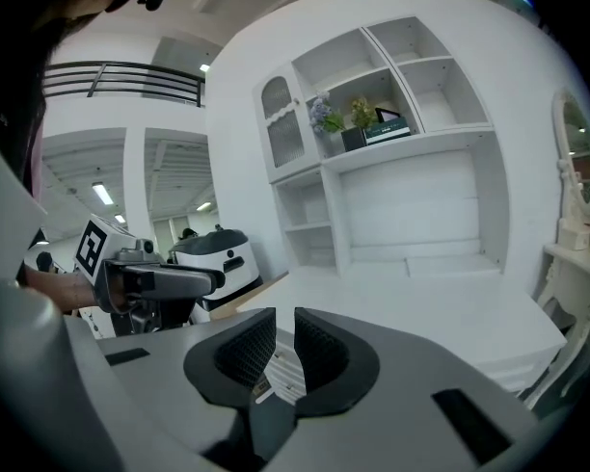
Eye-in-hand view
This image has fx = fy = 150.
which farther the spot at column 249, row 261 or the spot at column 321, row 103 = the spot at column 249, row 261
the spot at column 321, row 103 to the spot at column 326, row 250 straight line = 30.4 inches
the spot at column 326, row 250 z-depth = 35.9 inches
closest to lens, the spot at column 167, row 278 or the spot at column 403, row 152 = the spot at column 167, row 278
